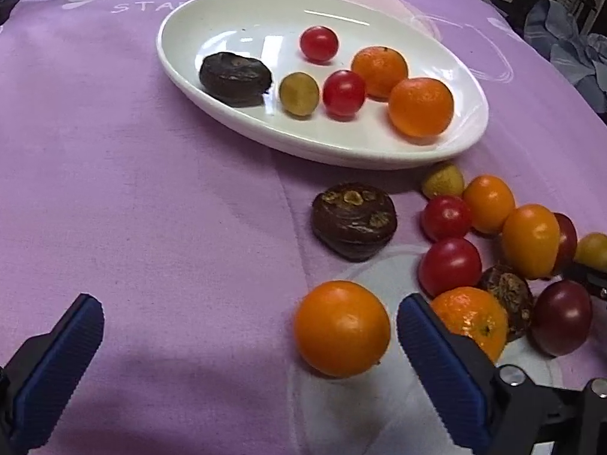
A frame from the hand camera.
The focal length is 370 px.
Prompt: In this image, is the dark wrinkled fruit at 352,217 narrower than 0.9 inches?
Response: No.

Prompt: between the dark wrinkled fruit at 352,217 and the white plate which is further from camera
Response: The white plate lies farther out.

Prompt: Please give distance of the dark wrinkled fruit at 352,217 from the white plate at 259,23. I need it in inches.
Response: Just about 9.2 inches.

